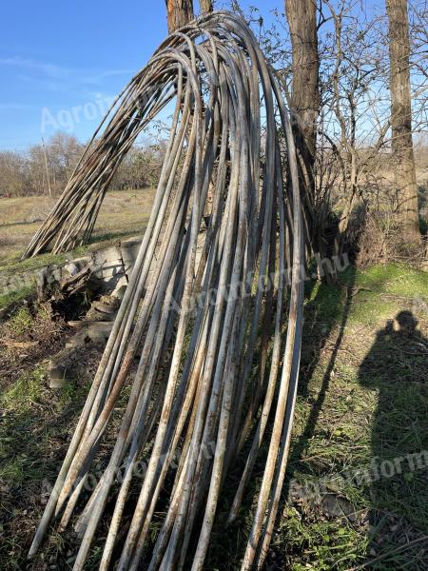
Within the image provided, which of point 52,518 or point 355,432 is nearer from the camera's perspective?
point 52,518

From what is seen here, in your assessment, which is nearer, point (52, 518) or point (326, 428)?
point (52, 518)

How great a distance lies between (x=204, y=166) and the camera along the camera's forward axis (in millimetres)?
2311

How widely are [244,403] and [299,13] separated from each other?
3.99m

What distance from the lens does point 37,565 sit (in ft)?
6.14

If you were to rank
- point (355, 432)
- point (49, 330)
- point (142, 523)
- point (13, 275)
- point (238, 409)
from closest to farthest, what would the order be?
1. point (142, 523)
2. point (238, 409)
3. point (355, 432)
4. point (49, 330)
5. point (13, 275)

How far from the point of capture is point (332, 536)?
76.4 inches

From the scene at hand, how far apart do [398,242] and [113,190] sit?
13.8 metres

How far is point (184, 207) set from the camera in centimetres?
228

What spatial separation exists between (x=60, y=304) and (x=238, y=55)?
288 cm

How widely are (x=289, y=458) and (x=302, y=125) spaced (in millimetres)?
3142

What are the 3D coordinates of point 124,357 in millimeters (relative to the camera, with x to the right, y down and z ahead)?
(-474, 379, 2156)

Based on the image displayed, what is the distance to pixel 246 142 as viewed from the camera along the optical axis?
2.05m

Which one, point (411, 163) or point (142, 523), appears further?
point (411, 163)

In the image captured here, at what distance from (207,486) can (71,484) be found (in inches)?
26.4

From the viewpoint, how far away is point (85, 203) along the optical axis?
4.98m

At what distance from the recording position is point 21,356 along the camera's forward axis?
3680 millimetres

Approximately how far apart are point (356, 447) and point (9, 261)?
4960mm

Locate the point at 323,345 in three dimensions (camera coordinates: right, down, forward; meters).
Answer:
(0.98, 0.54, 3.66)

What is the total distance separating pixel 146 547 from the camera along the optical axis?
1.96 m

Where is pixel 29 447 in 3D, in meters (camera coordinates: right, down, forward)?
(-1.17, 1.02, 2.58)

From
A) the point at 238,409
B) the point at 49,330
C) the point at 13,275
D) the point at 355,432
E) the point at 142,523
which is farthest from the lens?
the point at 13,275

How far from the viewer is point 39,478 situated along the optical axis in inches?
91.6
